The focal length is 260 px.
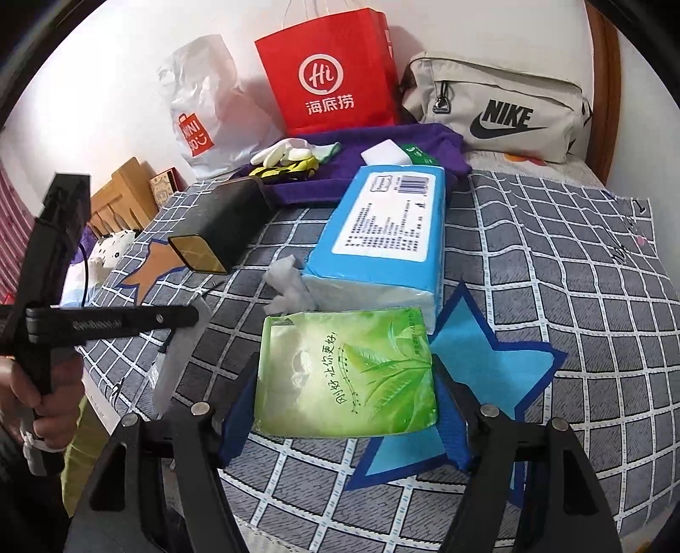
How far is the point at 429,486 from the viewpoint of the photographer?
0.117 m

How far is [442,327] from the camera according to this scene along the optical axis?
185mm

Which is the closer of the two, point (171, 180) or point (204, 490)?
point (204, 490)

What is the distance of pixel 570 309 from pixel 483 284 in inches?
3.41

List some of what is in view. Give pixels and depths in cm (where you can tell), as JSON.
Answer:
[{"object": "green tissue pack", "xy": [347, 374], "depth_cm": 9.9}, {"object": "crumpled white tissue", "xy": [289, 281]}, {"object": "bed", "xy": [553, 255], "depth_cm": 19.4}, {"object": "large blue tissue pack", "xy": [383, 230], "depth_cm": 18.1}]

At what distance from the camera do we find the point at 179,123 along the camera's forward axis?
39.2 cm

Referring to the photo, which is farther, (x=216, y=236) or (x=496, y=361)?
(x=216, y=236)

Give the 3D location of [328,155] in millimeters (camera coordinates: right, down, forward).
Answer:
(-29, -230, 406)

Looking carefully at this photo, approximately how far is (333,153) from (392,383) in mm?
427

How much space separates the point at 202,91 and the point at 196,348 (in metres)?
0.467

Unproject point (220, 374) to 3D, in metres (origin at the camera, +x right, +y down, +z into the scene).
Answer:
(-0.107, 0.072, 0.197)

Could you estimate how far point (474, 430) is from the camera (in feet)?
0.213

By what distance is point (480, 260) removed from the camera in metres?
0.216

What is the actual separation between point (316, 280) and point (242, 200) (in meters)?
0.179

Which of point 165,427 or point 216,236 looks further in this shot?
point 216,236

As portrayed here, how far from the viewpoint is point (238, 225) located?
0.280 metres

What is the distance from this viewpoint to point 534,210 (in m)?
0.248

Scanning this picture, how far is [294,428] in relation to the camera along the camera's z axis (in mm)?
90
